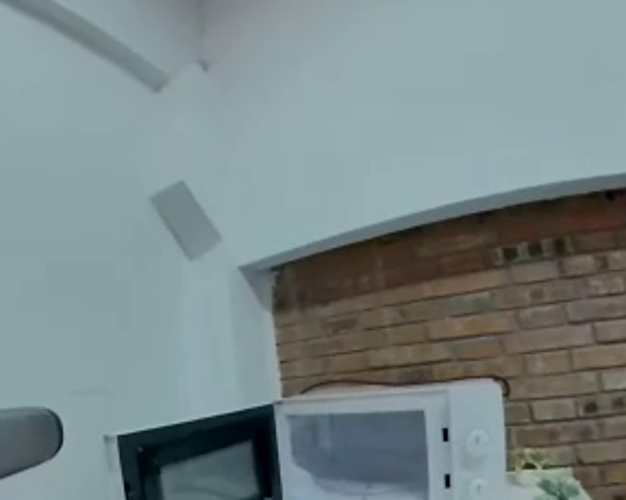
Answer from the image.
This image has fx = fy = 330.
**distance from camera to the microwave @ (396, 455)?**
The microwave @ (396, 455) sits about 70.9 cm away.

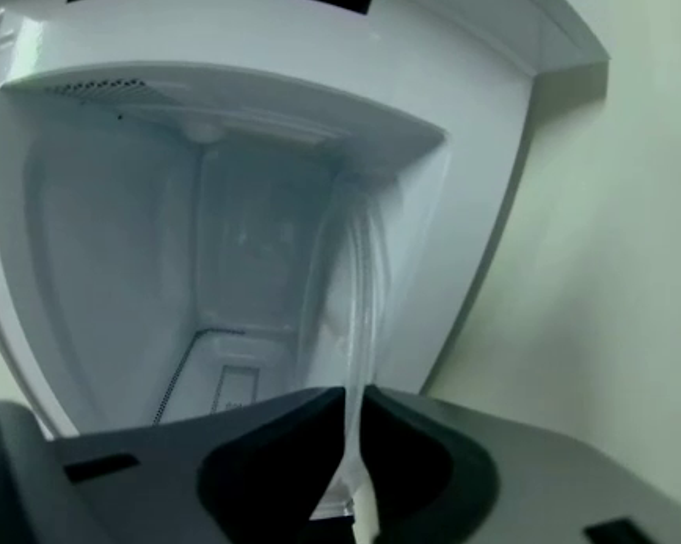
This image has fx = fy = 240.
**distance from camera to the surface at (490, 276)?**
The surface at (490, 276) sits about 10.2 cm away.

